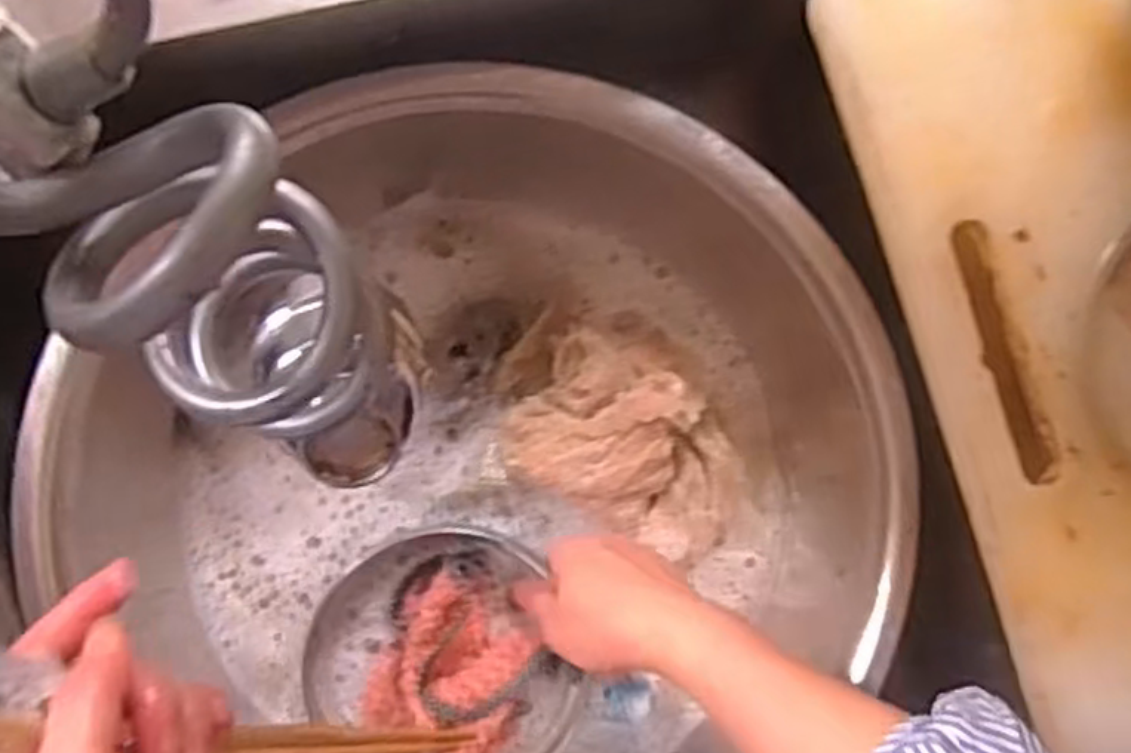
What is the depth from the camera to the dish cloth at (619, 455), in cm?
57.5
